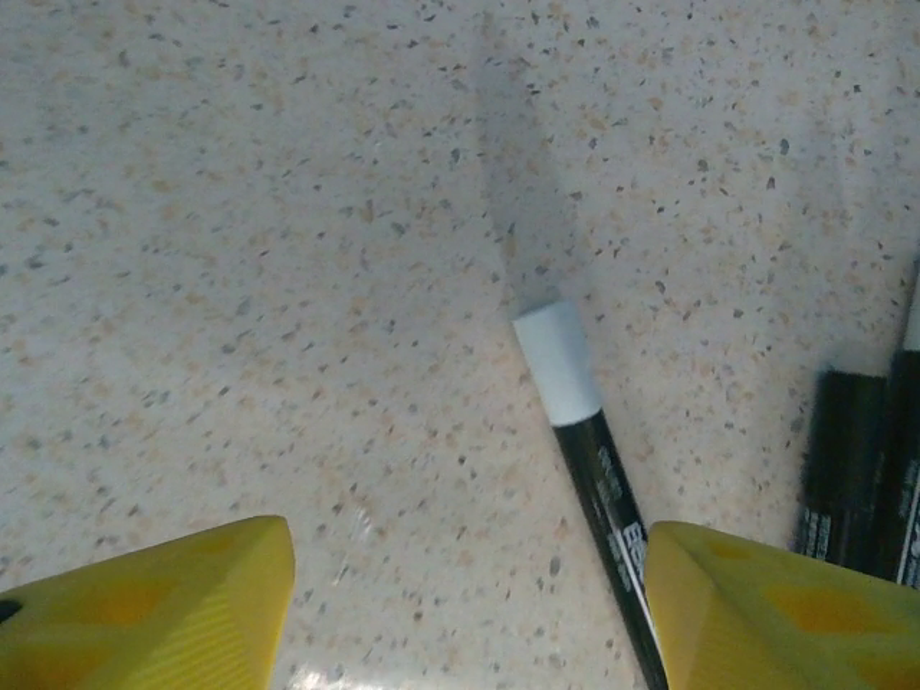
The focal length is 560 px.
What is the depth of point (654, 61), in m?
0.161
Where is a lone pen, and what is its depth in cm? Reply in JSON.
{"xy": [611, 503], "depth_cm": 14.8}
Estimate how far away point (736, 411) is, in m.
0.167
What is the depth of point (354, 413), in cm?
15.4
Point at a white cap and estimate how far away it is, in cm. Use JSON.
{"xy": [559, 364], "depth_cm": 14.6}
